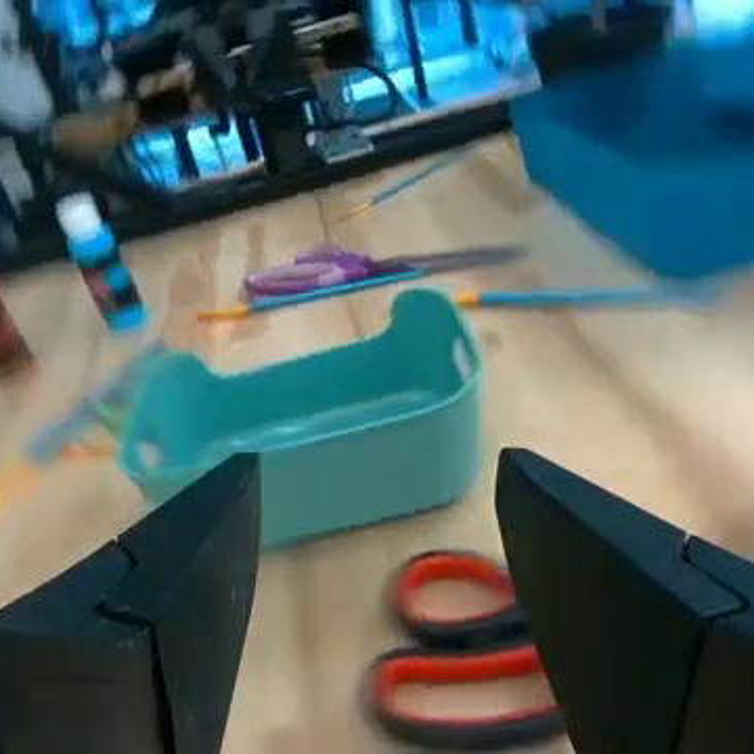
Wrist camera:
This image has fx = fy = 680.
For a straight-on approach to the red scissors at (472, 650), shift the end effector 1 in right and 4 in down.
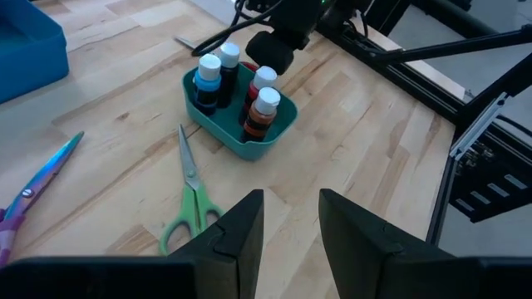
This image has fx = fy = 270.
For a straight-on approach to the scissors at (12, 215), shift the end effector 10 in left and 4 in down.
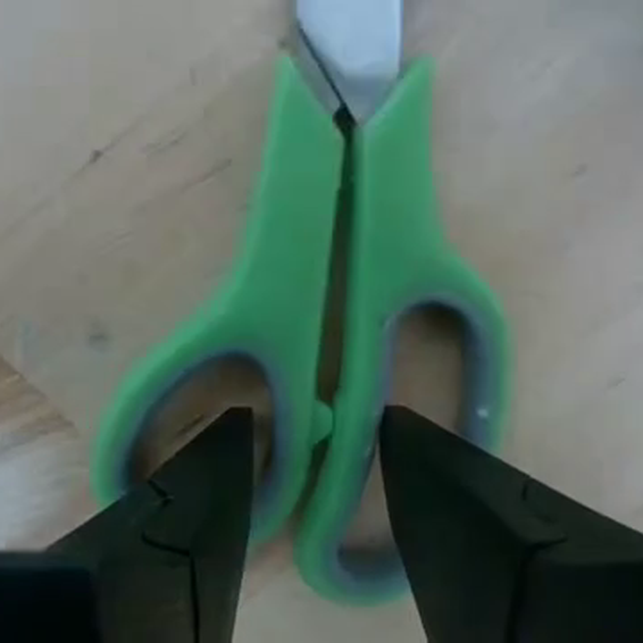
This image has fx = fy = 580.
For a straight-on approach to the green scissors at (258, 322), shift the end effector 0 in left and 1 in up.
